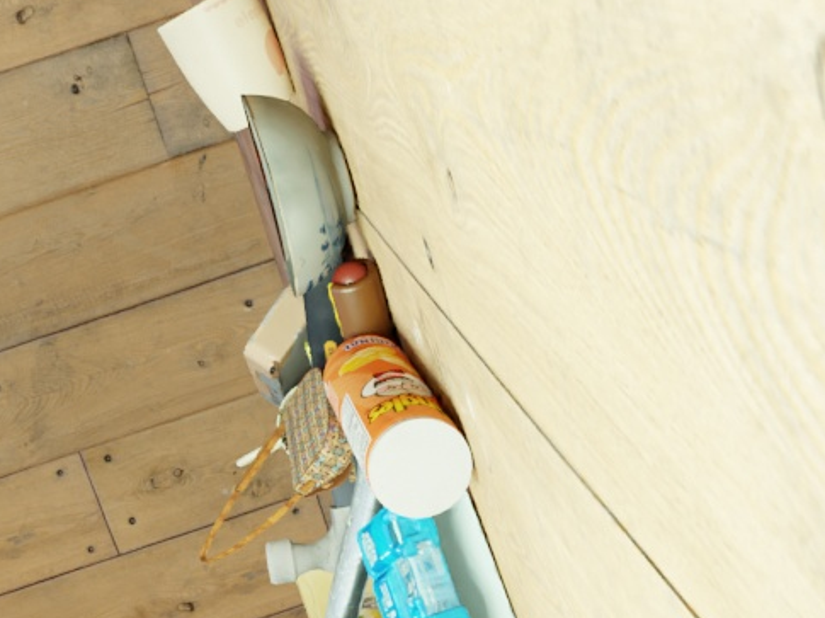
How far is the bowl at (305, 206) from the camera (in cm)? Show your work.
Endpoints: (250, 94), (305, 293)
Real size ≈ 14.5 cm
Size in the image = √((305 − 250)² + (293 − 94)²) = 206 px
Focal length ≈ 1560 px
Distance = focal length × real size ÷ size in the image = 1560 × 14.5 ÷ 206 = 109.8 cm
